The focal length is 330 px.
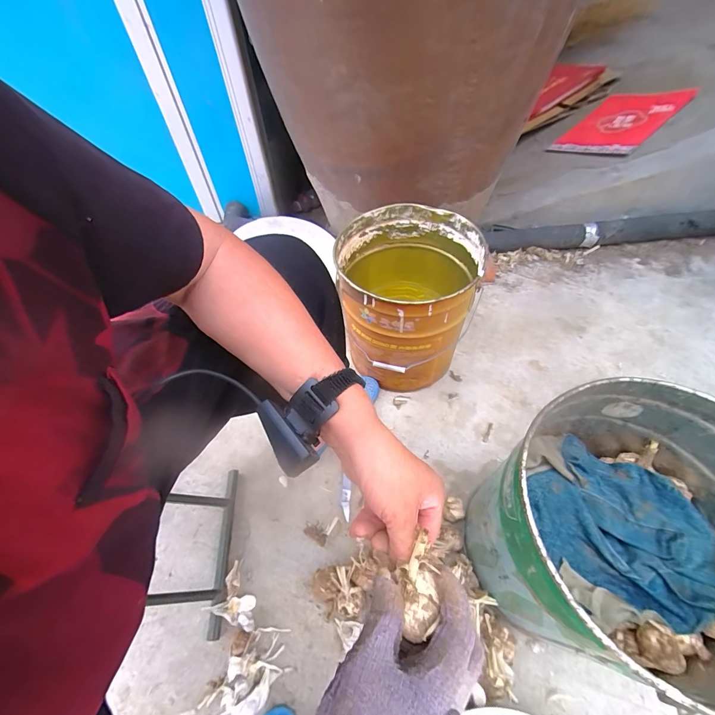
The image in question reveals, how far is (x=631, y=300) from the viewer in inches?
38.59

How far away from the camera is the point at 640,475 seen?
48.1 centimetres

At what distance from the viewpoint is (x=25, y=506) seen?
0.588 feet

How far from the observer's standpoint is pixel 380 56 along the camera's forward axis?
0.590 meters

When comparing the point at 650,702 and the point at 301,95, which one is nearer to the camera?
the point at 650,702

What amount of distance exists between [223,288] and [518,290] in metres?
0.986

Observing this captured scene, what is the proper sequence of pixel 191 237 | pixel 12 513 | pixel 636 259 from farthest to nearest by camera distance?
pixel 636 259 → pixel 191 237 → pixel 12 513

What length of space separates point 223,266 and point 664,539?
0.626m

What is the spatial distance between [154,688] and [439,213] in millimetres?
1030

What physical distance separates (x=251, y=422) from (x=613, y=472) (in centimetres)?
72.5

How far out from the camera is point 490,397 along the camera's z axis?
83.3 centimetres

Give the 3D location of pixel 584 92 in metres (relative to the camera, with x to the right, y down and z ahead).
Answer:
(0.888, -1.037, 1.310)

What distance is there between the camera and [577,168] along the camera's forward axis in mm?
1150

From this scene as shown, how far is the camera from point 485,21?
0.552 meters

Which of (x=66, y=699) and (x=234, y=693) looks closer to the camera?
(x=66, y=699)

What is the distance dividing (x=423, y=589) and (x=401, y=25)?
0.780 meters

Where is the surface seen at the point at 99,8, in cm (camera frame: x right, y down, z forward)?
(-65.1, -88.2, 84.5)

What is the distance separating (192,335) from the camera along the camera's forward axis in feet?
1.176

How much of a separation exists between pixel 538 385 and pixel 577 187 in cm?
73.4

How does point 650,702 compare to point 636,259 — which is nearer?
point 650,702

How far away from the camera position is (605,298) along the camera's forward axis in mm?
990

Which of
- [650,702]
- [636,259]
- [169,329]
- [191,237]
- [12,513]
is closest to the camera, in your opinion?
[12,513]

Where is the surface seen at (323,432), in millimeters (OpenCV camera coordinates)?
(-29, 65, 290)
